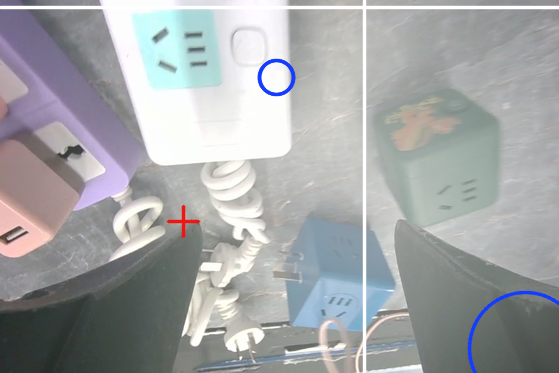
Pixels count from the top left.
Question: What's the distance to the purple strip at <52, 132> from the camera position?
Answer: 16.5 cm.

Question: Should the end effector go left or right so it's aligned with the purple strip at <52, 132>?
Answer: Left.

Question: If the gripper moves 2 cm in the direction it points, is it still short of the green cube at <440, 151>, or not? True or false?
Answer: True.

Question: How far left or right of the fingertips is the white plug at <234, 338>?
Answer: 5.4 cm left.

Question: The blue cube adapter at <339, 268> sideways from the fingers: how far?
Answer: 2.8 cm right.

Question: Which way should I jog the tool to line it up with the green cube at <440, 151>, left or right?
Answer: Right.

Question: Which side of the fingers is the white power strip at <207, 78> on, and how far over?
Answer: 4.2 cm left.

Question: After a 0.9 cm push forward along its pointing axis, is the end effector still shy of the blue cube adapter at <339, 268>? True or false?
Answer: True.

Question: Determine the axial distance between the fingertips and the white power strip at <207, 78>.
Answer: 6.1 cm.

